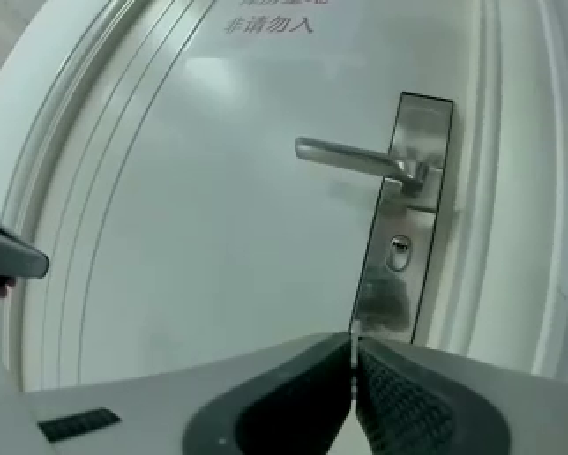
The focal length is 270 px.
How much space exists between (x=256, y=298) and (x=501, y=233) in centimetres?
28.1

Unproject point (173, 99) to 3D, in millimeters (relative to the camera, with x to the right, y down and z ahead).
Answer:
(-204, -217, 449)

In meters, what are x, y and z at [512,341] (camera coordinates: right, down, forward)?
(0.197, 0.112, 0.174)

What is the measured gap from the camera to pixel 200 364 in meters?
0.340

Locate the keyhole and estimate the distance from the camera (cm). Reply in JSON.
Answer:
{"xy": [397, 251], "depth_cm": 26.6}

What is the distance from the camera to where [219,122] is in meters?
0.398

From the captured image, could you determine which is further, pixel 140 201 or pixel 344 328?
pixel 140 201

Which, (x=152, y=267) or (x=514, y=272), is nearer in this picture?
(x=514, y=272)

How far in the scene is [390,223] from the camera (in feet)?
0.902

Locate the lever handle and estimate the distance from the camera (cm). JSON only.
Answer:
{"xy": [355, 159], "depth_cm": 23.8}

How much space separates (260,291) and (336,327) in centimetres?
9.8

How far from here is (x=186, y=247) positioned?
0.376 m

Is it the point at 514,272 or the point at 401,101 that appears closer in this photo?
the point at 514,272

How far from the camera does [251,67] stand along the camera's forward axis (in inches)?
15.76

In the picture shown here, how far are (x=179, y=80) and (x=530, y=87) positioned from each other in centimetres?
55.4

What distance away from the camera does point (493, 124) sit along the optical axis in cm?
21.9

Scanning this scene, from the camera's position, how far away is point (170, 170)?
415 mm

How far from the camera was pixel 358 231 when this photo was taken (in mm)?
293

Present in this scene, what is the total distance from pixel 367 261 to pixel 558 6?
1.663 feet
